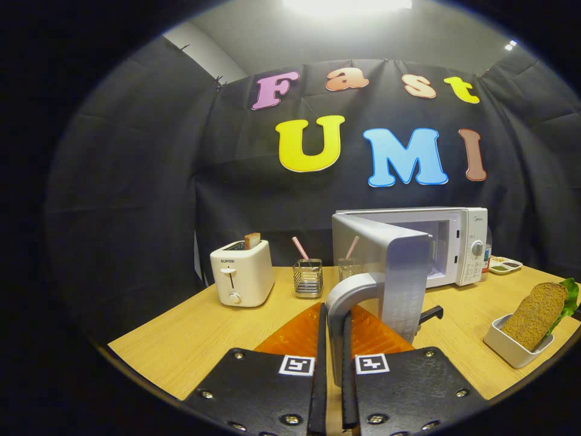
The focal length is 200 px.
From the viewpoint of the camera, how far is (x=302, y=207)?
0.822 metres

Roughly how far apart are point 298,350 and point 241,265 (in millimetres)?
382

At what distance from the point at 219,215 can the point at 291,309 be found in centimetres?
66.3

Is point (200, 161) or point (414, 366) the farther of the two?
point (200, 161)

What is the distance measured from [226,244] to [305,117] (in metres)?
0.775

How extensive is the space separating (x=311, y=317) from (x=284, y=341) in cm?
3.3

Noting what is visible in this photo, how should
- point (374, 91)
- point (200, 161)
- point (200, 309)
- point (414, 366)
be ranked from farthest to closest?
point (200, 161) → point (374, 91) → point (200, 309) → point (414, 366)

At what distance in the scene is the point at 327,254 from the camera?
2.592 ft

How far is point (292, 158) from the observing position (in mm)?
825

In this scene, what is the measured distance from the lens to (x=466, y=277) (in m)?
0.332

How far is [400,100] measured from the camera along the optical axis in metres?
0.680

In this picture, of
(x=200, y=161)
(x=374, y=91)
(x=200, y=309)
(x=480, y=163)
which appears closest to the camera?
(x=200, y=309)

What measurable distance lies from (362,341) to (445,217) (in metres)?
0.451

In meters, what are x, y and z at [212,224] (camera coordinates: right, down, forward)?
(-0.395, 0.035, 0.941)

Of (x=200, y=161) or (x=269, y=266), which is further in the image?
(x=200, y=161)

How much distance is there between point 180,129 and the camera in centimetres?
79.9

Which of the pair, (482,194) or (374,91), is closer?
(482,194)

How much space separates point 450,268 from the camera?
368 millimetres

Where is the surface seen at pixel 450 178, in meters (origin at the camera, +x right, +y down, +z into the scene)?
(0.653, -0.206, 0.616)

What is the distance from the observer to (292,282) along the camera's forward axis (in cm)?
58.7

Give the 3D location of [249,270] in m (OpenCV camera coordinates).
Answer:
(-0.099, 0.137, 0.440)

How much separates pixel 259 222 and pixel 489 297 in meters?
0.892

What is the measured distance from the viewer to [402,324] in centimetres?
9.9
